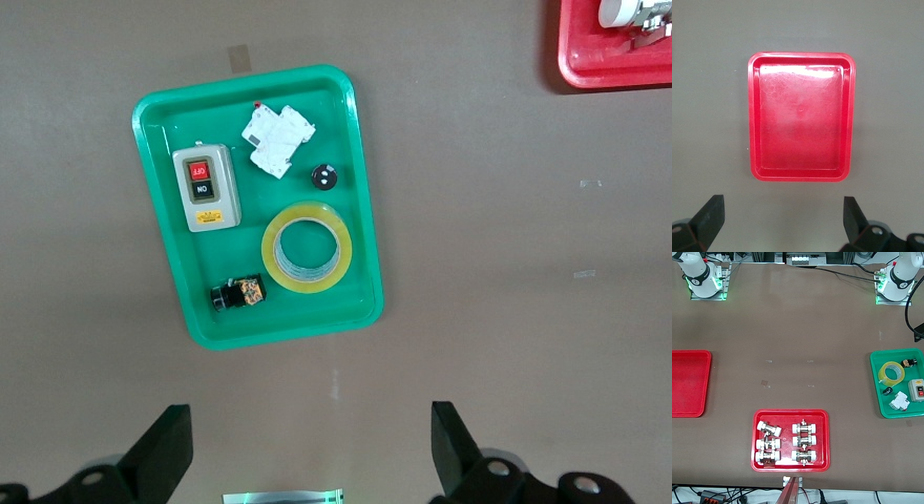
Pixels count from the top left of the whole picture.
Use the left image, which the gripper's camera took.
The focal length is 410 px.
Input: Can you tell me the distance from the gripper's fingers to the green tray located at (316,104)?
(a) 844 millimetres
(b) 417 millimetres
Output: (b) 417 millimetres
